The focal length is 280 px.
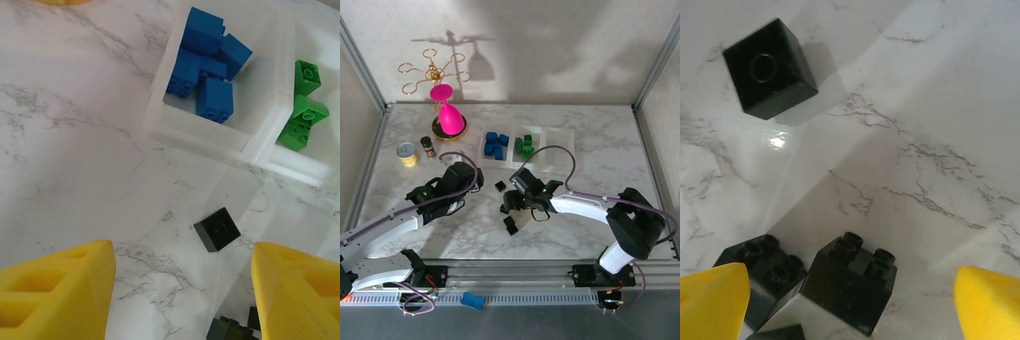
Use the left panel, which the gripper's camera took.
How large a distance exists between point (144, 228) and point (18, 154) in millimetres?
132

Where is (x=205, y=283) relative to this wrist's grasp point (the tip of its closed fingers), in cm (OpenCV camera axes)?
(3.0, 8.0, 17.0)

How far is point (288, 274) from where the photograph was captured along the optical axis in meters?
0.068

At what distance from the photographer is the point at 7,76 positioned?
0.887 ft

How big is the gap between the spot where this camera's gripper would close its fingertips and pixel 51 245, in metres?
0.179

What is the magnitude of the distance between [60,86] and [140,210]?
5.88 inches

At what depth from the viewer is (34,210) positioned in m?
0.241

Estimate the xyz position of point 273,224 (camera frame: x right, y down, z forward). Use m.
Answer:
(0.118, 0.062, 0.309)

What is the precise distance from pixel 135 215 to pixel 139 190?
0.081 feet

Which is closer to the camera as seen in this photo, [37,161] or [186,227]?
[37,161]

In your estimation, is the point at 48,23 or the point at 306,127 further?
the point at 306,127

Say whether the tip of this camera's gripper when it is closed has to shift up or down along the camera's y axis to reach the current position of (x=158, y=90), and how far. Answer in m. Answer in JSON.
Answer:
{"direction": "up", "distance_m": 0.101}

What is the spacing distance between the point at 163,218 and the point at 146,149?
0.073 m

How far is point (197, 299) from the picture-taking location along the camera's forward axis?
0.846ft

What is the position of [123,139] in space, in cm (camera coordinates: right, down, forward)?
(-4.7, -3.2, 28.7)

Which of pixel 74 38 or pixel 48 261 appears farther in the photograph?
pixel 74 38

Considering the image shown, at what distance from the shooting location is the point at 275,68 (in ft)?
0.913

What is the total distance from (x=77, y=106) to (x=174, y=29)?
0.121 metres

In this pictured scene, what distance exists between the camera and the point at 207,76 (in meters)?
0.309

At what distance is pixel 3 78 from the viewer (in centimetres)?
26.9

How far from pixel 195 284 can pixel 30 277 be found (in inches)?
8.49

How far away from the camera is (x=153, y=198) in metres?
0.276

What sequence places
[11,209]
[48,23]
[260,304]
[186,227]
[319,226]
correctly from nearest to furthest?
[260,304] → [11,209] → [186,227] → [48,23] → [319,226]

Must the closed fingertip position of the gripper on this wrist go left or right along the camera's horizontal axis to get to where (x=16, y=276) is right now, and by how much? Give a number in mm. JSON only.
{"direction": "left", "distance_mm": 43}

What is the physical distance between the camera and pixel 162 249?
26.3 cm

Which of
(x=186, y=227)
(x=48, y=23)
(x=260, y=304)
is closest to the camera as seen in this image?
(x=260, y=304)

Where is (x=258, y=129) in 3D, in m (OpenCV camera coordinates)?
(0.089, -0.041, 0.275)
